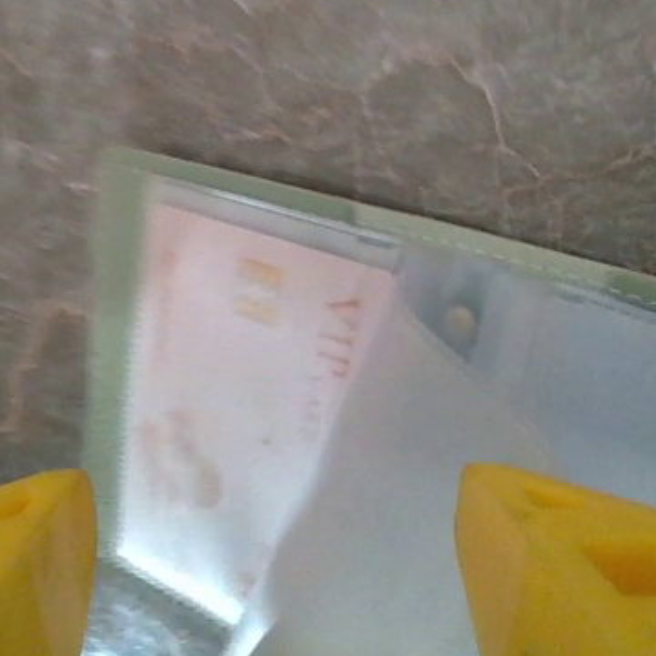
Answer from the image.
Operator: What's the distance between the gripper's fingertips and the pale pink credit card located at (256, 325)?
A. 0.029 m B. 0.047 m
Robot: B.
